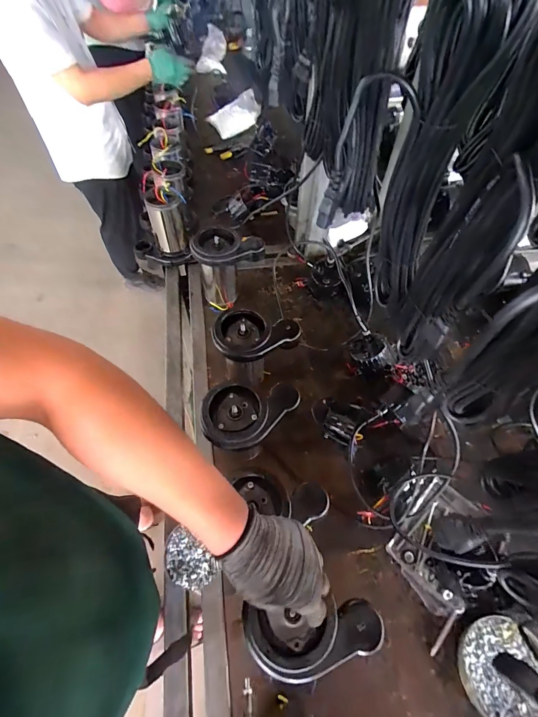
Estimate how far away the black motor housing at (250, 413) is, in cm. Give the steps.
Edge pixels: (201, 405), (299, 404)
True size ≈ 16.8 cm
Size in the image = √((299 − 201)² + (405 − 404)²) = 98 px
Focal length ≈ 350 px
Distance from the camera = focal length × true size / size in the image = 350 × 16.8 / 98 = 60.0 cm
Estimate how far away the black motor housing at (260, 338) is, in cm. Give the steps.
Edge pixels: (211, 334), (301, 334)
True size ≈ 17.8 cm
Size in the image = 301 − 211 = 90 px
Distance from the camera = focal length × true size / size in the image = 350 × 17.8 / 90 = 69.2 cm
